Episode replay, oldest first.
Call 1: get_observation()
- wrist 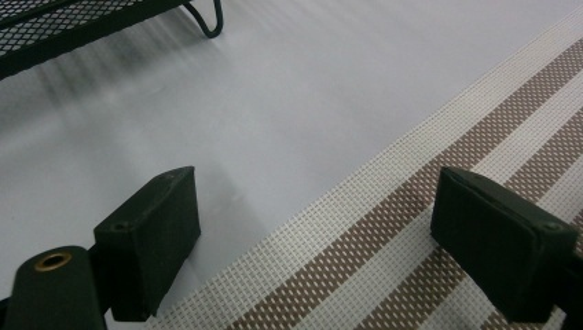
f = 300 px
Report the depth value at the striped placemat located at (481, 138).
Approximately 4.7 in.
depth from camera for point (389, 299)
Approximately 3.6 in.
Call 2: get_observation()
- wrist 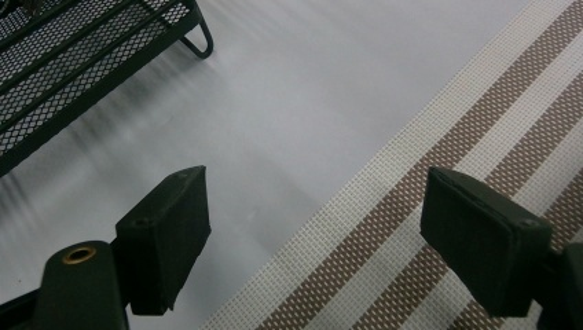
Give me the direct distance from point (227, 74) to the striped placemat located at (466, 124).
Approximately 4.4 in.
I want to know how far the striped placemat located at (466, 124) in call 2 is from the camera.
Approximately 5.0 in.
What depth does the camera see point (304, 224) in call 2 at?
Approximately 4.7 in.
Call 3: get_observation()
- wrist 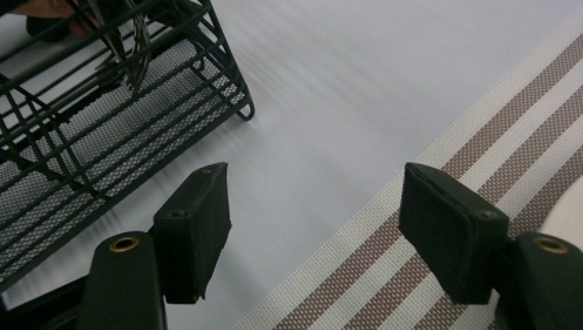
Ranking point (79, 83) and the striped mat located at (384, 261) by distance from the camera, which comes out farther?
Point (79, 83).
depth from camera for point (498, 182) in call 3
Approximately 6.7 in.
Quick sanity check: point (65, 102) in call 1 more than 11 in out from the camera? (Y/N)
N.
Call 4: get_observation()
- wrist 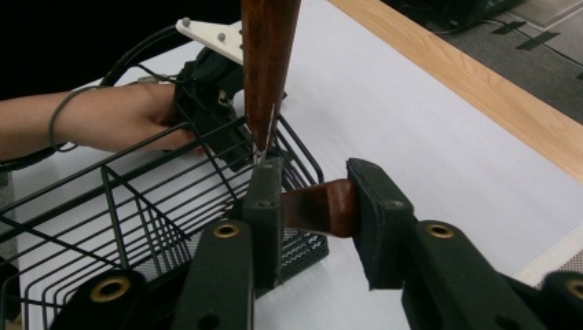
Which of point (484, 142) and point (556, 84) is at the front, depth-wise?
Point (484, 142).
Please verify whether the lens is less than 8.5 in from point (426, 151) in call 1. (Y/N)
Y.
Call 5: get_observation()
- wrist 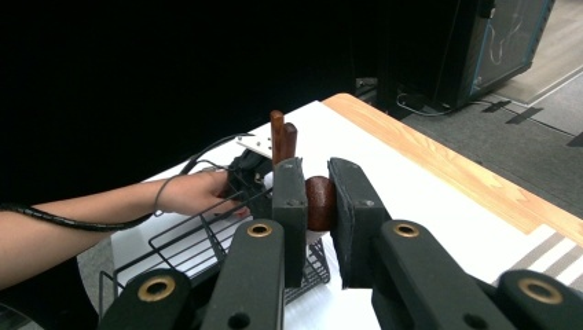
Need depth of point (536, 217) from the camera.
Approximately 16.2 in.
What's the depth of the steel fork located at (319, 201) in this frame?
Approximately 3.8 in.
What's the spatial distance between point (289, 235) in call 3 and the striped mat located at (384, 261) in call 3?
Approximately 2.1 in.
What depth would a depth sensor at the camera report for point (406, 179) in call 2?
Approximately 4.7 in.
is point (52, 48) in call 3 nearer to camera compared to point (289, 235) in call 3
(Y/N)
N.
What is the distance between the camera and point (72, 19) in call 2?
Approximately 6.6 in.
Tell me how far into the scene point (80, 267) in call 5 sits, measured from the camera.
Approximately 52.0 in.
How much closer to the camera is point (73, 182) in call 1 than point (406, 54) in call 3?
4.2 in.
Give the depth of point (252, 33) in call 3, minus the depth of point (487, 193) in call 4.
-1.7 in.
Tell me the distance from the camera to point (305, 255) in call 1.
Approximately 3.8 in.
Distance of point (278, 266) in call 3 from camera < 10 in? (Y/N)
Y.
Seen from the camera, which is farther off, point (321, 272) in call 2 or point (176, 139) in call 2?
Point (176, 139) in call 2.
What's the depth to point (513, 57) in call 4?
Approximately 51.1 in.
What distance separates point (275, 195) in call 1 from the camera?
Approximately 4.2 in.
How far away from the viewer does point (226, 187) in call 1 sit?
Approximately 4.2 in.
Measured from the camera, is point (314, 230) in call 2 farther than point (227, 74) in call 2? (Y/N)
N.
